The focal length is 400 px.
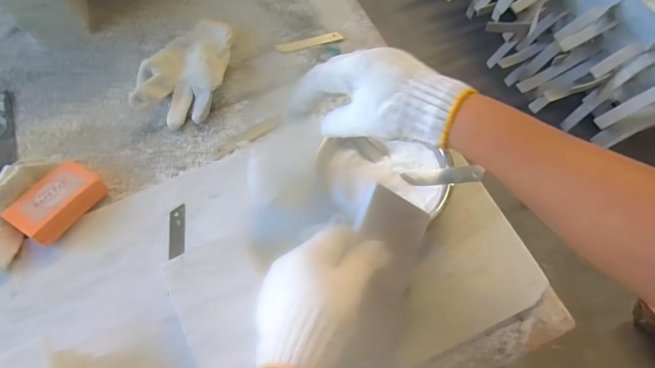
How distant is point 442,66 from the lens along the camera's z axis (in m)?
1.732

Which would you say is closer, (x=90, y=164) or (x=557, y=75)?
(x=90, y=164)

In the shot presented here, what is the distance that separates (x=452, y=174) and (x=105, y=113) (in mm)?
477

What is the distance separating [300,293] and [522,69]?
4.798 feet

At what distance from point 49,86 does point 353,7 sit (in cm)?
47.4

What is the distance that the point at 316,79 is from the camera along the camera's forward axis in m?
0.348

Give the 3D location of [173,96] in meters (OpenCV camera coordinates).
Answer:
(-0.217, -0.123, 0.559)

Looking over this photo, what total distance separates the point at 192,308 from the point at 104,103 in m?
0.368

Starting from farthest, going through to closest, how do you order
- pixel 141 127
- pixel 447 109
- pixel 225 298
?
pixel 141 127, pixel 225 298, pixel 447 109

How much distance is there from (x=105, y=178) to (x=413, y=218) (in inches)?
15.44

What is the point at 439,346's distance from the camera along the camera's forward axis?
1.304 feet

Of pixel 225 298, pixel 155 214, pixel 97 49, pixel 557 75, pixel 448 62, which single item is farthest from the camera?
pixel 448 62

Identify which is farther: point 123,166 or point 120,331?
point 123,166

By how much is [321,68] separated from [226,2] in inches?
15.23

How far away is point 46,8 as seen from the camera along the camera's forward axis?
0.559 metres

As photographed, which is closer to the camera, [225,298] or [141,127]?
[225,298]

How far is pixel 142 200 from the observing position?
1.618ft

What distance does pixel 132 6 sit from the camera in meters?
0.645

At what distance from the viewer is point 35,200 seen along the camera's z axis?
45.9cm

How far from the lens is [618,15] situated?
1.211 m

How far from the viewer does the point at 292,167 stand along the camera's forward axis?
0.485 metres

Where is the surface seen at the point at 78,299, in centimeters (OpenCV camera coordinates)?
(-27.1, 12.6, 43.3)

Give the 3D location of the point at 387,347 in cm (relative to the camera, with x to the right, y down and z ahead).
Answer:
(5.9, 16.0, 39.0)
